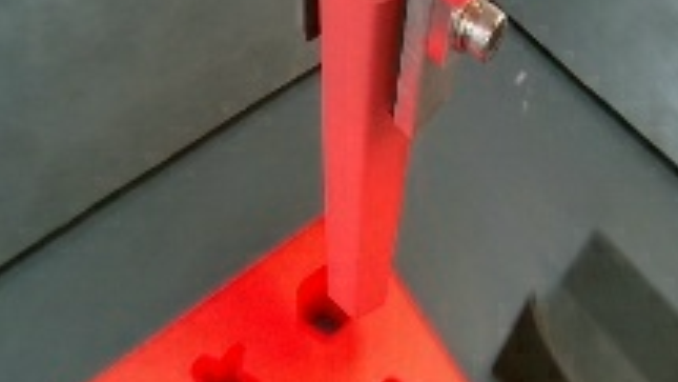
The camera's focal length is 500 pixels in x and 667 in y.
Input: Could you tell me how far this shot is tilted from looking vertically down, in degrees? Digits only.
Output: 37
